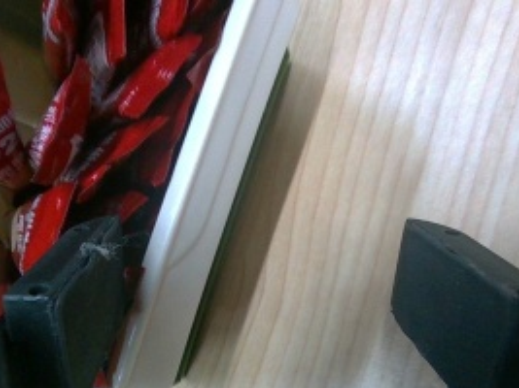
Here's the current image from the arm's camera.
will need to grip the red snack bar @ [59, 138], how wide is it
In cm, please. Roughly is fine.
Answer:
My estimate is 1 cm.
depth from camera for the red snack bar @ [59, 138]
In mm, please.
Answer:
About 114 mm.
